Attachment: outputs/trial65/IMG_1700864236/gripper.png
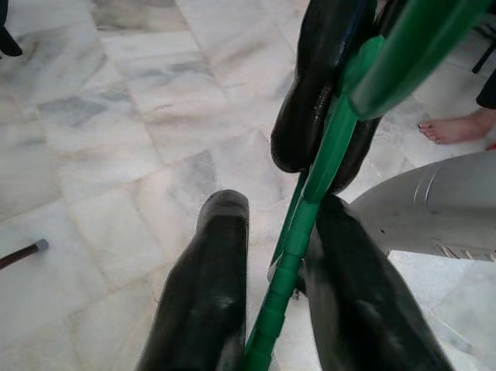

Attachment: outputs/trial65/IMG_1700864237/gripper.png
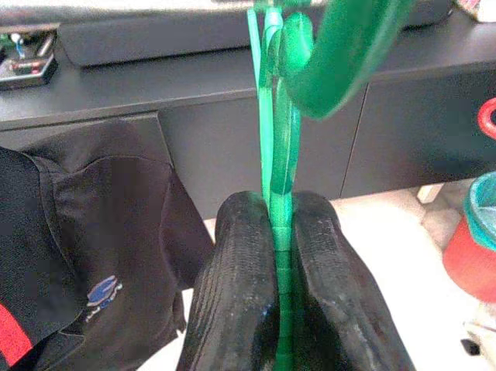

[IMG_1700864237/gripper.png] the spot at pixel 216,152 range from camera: 60.7cm.
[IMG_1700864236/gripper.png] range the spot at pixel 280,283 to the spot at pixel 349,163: 4.2cm.
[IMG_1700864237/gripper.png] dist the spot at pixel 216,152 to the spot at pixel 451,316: 73.6cm.
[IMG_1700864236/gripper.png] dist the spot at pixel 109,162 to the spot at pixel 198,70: 43.2cm.
